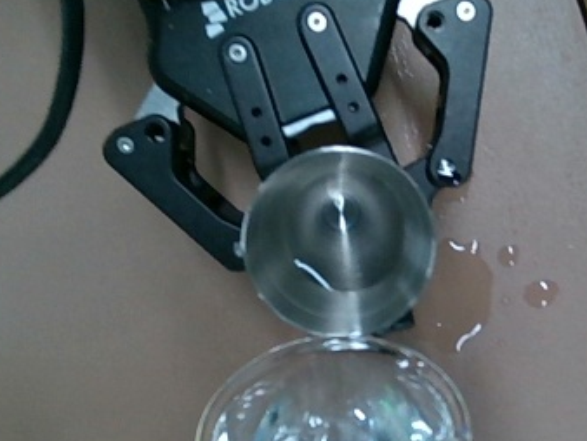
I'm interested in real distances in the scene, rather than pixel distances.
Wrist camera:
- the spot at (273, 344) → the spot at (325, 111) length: 15.5 cm
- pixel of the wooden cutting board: can't see any wooden cutting board
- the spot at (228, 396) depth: 15.4 cm
